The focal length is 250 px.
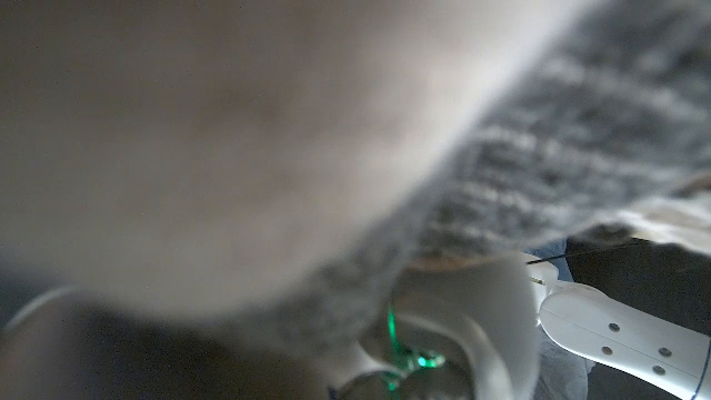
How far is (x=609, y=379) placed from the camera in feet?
4.166

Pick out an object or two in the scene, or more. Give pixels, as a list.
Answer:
- scarf (513, 167)
